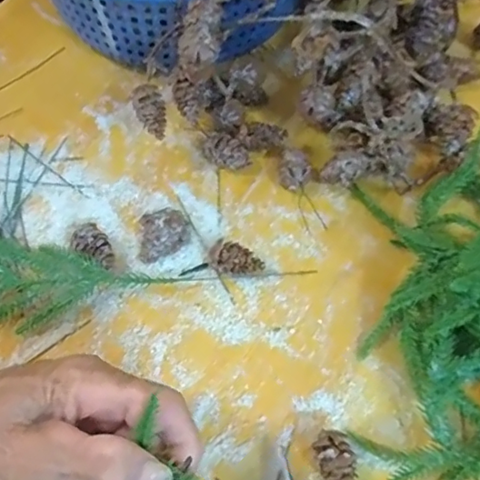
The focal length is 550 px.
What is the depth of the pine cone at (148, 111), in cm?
37.2
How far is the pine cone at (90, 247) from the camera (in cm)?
36.6
